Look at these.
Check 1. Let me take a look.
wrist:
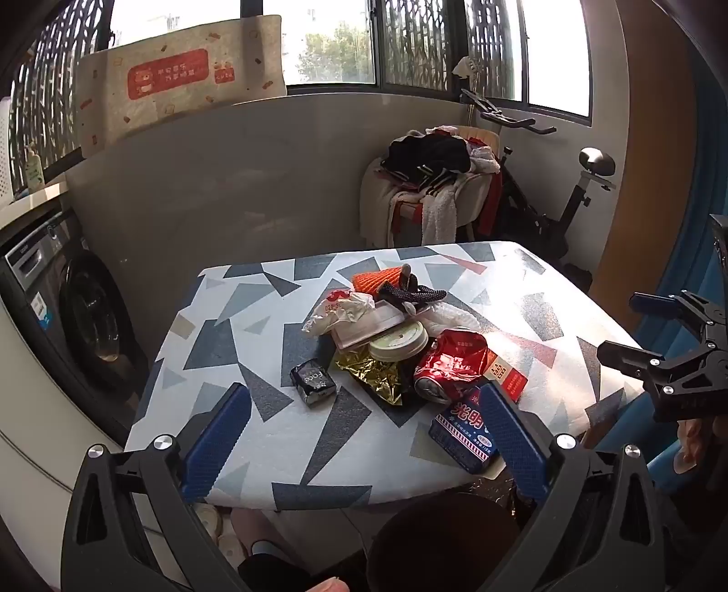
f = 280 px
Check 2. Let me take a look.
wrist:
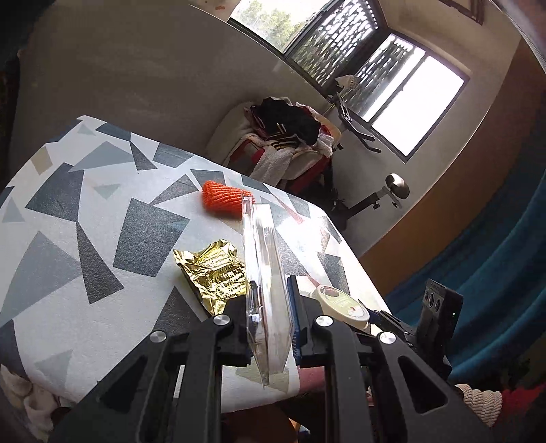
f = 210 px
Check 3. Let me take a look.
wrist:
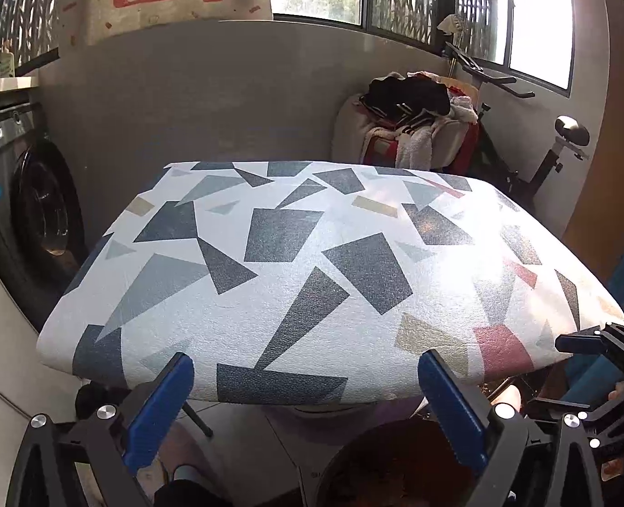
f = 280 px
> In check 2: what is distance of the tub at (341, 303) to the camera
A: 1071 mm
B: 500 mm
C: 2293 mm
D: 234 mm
D
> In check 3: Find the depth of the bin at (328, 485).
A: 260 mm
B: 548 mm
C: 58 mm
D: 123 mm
A
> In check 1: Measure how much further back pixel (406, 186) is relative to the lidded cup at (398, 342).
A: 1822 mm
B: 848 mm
B
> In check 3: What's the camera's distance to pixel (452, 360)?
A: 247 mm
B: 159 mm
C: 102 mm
A
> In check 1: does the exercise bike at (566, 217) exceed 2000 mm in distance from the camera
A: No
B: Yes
A
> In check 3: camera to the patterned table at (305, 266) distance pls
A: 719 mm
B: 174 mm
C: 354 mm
C
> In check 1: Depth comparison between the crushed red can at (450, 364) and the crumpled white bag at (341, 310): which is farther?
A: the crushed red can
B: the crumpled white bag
B
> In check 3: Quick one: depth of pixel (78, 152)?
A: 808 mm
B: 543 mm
A
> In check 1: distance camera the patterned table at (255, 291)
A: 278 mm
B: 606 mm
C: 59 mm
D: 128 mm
B
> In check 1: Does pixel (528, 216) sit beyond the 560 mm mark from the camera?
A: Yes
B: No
A
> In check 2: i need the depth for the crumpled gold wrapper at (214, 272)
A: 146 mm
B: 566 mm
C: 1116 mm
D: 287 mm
D
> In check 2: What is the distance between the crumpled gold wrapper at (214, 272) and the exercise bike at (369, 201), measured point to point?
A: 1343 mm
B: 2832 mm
A
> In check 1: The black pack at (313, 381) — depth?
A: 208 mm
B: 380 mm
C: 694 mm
B
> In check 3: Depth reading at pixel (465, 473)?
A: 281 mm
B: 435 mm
A
